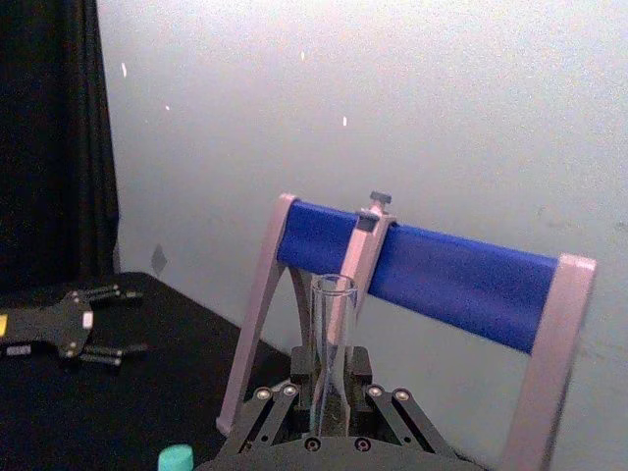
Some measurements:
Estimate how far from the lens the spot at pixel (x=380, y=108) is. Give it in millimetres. The camera is 455 millimetres from the spot at pixel (x=380, y=108).
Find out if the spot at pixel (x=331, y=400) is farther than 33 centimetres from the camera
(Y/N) N
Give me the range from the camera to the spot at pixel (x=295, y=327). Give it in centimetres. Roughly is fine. 61 centimetres, roughly.
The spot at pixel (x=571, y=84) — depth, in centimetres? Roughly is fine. Approximately 33 centimetres.
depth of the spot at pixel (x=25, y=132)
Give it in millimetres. Its depth is about 840 millimetres.
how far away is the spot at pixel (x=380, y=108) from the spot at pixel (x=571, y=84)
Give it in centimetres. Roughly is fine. Somewhere around 19 centimetres.
